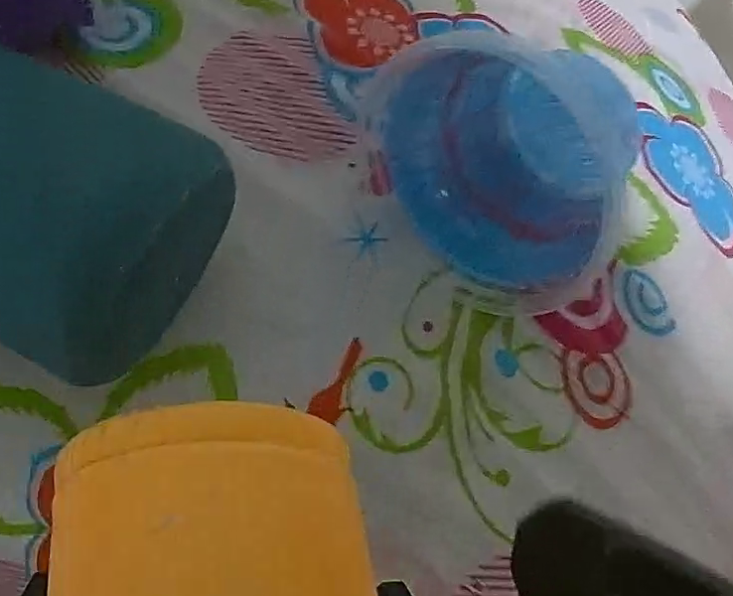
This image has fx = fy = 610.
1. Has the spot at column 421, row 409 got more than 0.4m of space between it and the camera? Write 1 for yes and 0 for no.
0
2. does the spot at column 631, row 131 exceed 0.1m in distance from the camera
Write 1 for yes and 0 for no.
1
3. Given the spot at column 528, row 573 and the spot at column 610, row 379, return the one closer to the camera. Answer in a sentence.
The closer one is the spot at column 528, row 573.
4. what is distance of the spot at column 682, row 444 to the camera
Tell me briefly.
About 0.195m from the camera.
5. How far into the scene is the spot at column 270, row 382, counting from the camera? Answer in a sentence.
The camera is 0.156m from the spot at column 270, row 382.
